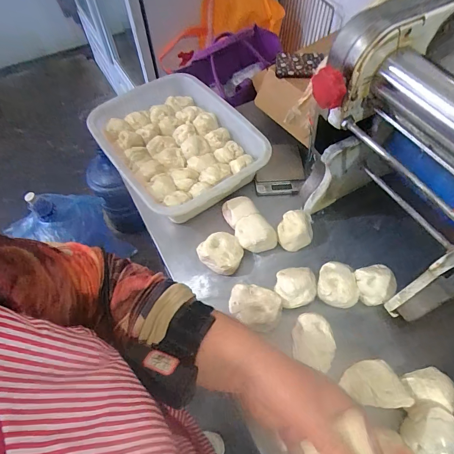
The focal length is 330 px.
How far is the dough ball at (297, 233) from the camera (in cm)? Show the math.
Endpoints: (295, 209), (295, 251)
Real span ≈ 7.7 cm
Span in the image = 251 - 209 = 42 px
Depth = focal length * real span / span in the image = 330 * 7.7 / 42 = 60.5 cm
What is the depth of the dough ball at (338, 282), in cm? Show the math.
Endpoints: (338, 262), (338, 308)
Real span ≈ 7.8 cm
Span in the image = 308 - 262 = 46 px
Depth = focal length * real span / span in the image = 330 * 7.8 / 46 = 56.0 cm
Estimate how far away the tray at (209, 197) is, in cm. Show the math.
Endpoints: (136, 86), (220, 201)
Real span ≈ 29.7 cm
Span in the image = sqrt((220 - 136)^2 + (201 - 86)^2) = 142 px
Depth = focal length * real span / span in the image = 330 * 29.7 / 142 = 69.0 cm
